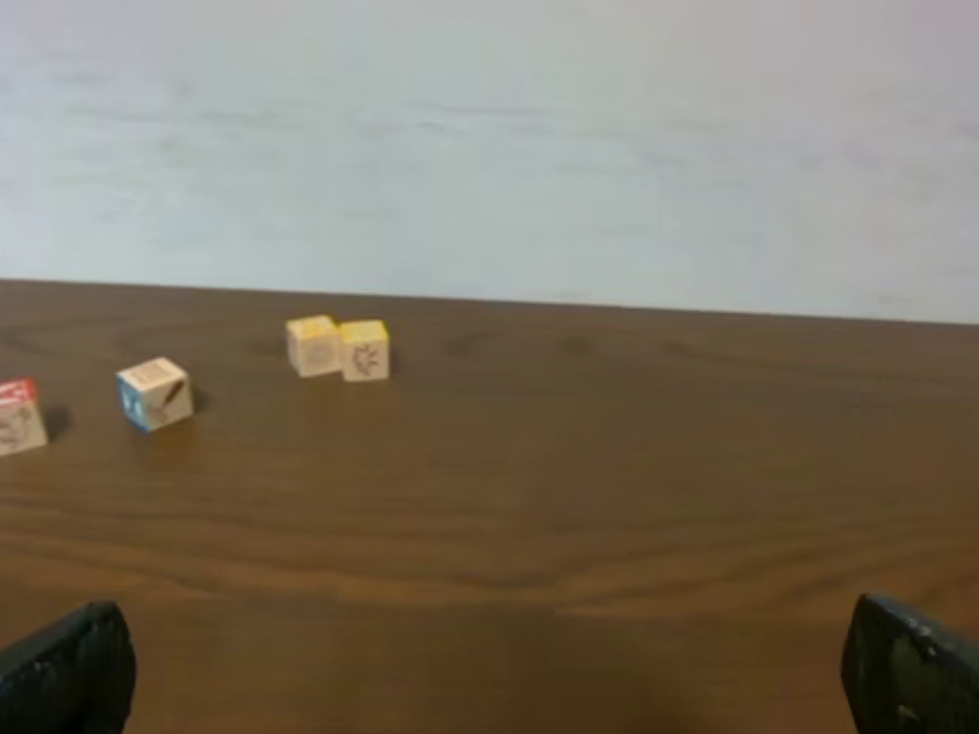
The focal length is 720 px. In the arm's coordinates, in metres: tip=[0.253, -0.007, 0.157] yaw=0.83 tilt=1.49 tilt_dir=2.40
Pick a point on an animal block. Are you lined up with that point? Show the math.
Animal block: at (156, 391)
Where the gripper would land, going straight down: below the picture
Offset right in the picture ≈ -0.180 m
Offset up in the picture ≈ 0.293 m
Picture right, in the arm's axes = (cos(yaw), sin(yaw)) = (cos(0.83), sin(0.83)) = (0.675, 0.738)
Picture up, in the arm's axes = (-sin(yaw), cos(yaw)) = (-0.738, 0.675)
Move = offset right × picture right + offset up × picture up = -0.180 × (0.675, 0.738) + 0.293 × (-0.738, 0.675) = (-0.338, 0.065) m
New position = tip + move = (0.253, -0.007) + (-0.338, 0.065) = (-0.085, 0.058) m
Distance to move = √((-0.338)² + 0.065²) = 0.344 m
Lined up (within 0.02 m)? 0.344 ≥ 0.02, so no
